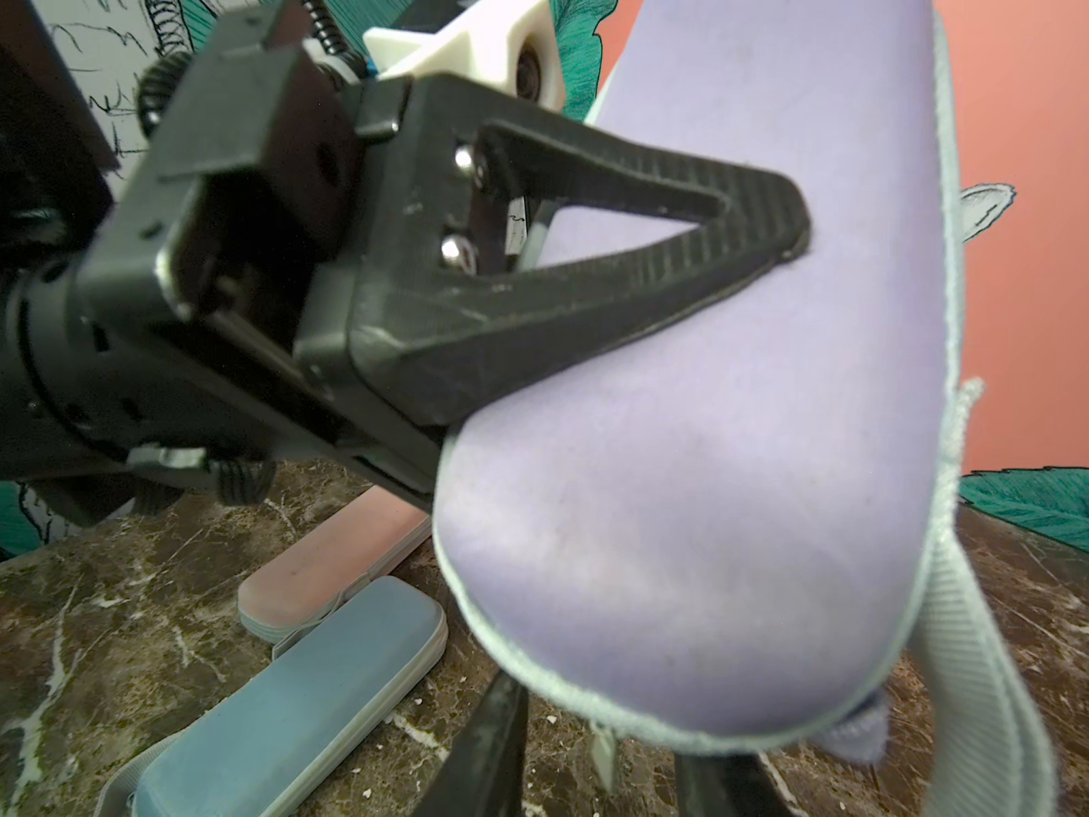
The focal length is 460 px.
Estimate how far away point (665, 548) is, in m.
0.07
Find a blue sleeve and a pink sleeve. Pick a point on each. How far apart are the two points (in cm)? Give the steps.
Blue sleeve: pixel (299, 699), depth ≈ 27.4 cm
Pink sleeve: pixel (340, 551), depth ≈ 36.8 cm
Difference across the image ≈ 6.3 cm
Depth difference = 36.8 - 27.4 = 9.4 cm
Distance = √(difference across the image² + depth difference²) = √(6.3² + 9.4²) = 11.3 cm
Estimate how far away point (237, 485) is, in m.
0.11
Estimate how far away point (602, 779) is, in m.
0.28
